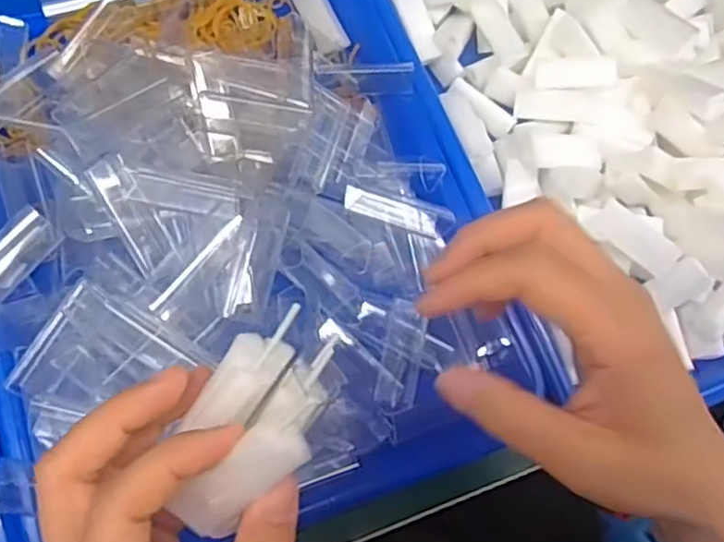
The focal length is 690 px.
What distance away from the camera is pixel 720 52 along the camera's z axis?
1.448ft

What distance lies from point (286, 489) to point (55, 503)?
0.229 feet

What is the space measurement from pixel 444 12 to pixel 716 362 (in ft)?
0.856

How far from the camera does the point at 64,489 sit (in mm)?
203

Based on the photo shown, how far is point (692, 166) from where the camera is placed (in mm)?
386

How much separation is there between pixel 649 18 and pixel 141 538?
39.4 cm

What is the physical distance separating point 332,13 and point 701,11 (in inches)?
9.73

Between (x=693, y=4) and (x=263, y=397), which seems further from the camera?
(x=693, y=4)

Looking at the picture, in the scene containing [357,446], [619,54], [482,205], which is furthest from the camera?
[619,54]

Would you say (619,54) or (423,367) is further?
(619,54)

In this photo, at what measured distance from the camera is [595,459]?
9.52 inches

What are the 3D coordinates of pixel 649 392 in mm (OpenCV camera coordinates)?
(97, 41, 240)

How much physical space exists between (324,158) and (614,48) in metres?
0.205

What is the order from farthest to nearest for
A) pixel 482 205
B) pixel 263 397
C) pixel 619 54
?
1. pixel 619 54
2. pixel 482 205
3. pixel 263 397

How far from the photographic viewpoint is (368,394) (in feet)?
1.102

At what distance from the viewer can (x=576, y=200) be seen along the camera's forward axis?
0.400m

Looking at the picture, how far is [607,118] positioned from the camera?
1.350ft

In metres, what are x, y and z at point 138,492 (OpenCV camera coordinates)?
(-0.064, 0.063, 0.194)

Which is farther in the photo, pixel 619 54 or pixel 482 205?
pixel 619 54

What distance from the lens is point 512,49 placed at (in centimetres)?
41.9

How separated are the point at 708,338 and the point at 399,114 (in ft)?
0.688

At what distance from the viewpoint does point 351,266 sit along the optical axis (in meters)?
0.346

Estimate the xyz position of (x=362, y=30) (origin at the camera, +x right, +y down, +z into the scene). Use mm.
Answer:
(-1, -147, 416)
